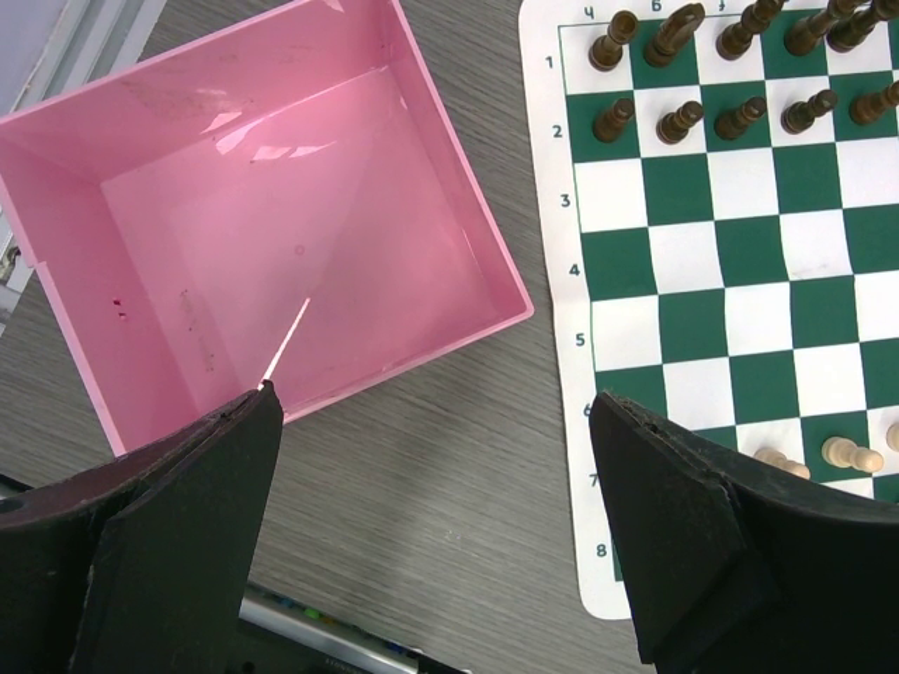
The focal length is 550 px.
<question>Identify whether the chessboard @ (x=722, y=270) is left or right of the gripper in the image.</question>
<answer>right</answer>
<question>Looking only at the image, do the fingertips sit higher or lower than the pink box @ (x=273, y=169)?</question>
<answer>lower</answer>
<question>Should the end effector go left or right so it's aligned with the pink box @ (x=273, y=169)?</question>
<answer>left</answer>
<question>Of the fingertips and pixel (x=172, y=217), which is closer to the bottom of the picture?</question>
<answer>the fingertips</answer>
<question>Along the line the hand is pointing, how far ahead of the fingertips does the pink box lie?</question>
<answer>16.3 centimeters</answer>
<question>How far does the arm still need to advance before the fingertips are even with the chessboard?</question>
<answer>13.3 centimeters</answer>
